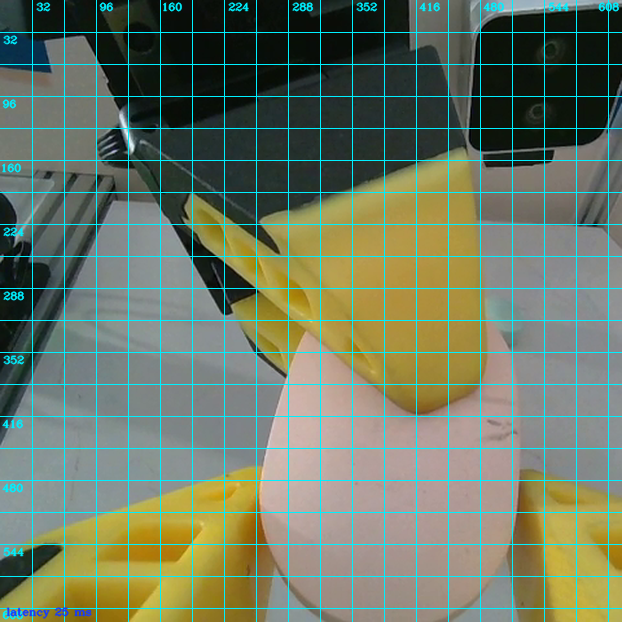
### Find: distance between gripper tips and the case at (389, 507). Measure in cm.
2.0

